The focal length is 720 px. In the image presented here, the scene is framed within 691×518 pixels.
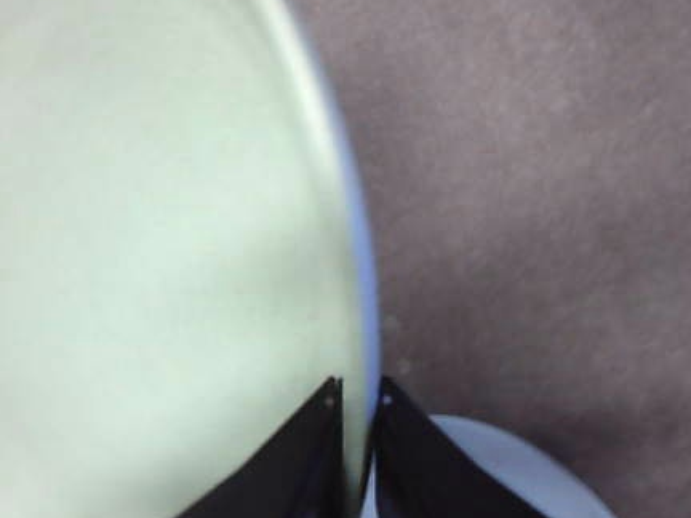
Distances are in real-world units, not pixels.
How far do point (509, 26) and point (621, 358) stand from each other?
157 mm

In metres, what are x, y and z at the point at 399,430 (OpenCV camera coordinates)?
(0.008, 0.026, 0.108)

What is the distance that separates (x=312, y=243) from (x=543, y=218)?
7.96 inches

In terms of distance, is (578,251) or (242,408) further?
(578,251)

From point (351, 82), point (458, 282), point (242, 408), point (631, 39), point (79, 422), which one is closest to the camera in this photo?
point (242, 408)

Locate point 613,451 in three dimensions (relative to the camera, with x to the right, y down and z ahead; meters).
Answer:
(0.110, 0.079, 0.297)

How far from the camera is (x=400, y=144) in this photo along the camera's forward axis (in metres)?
0.369

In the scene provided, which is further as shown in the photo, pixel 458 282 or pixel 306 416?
pixel 458 282

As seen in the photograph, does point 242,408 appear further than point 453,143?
No

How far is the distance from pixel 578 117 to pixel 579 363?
4.15 inches

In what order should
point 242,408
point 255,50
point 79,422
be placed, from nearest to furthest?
point 255,50
point 242,408
point 79,422

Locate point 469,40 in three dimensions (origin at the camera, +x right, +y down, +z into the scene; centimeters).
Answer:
(5.9, -10.4, 34.6)

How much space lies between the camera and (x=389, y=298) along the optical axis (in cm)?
37.2

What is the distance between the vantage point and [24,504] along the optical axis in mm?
193

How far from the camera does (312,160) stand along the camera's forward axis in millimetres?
139

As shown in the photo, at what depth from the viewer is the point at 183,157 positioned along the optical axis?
153 millimetres

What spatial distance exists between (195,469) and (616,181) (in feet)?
0.697

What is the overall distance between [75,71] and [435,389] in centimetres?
24.1

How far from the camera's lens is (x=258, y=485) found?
9.2cm

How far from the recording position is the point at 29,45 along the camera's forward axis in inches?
6.49

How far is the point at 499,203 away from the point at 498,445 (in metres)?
0.108

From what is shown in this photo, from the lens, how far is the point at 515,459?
31.0cm

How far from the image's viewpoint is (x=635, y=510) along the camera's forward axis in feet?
0.954
